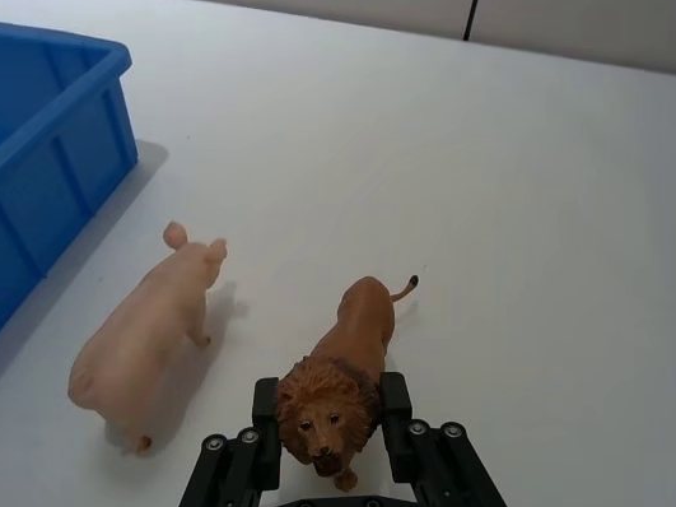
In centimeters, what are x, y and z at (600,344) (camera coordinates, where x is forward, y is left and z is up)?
(24.5, -12.6, -4.4)

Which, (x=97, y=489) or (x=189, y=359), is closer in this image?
(x=97, y=489)

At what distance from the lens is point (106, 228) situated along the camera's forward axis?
27.9 centimetres

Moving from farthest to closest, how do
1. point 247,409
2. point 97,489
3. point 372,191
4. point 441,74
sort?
point 441,74 → point 372,191 → point 247,409 → point 97,489

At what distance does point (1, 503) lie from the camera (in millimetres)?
178

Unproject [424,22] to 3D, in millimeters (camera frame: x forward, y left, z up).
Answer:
(477, -81, 216)

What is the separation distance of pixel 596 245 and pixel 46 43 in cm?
33.6

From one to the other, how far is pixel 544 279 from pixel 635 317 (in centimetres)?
4.7

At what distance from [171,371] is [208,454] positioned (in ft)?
0.30

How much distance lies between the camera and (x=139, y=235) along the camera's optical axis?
0.909 ft

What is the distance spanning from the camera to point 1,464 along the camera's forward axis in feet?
0.62

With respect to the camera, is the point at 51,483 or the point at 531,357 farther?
the point at 531,357

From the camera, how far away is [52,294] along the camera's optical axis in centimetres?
24.5

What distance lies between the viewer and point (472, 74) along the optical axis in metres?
0.42

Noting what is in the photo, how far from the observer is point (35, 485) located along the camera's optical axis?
0.18 metres

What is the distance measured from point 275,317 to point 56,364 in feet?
0.34

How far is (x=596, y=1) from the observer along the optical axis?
1.409ft

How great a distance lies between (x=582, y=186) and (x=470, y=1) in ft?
0.74

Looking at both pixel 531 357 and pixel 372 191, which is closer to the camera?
pixel 531 357

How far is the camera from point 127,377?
0.562ft

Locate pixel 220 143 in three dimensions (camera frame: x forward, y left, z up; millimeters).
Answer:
(339, 80, 75)

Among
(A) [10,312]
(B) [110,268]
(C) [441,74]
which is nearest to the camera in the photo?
(A) [10,312]

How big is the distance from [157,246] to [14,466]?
125 millimetres
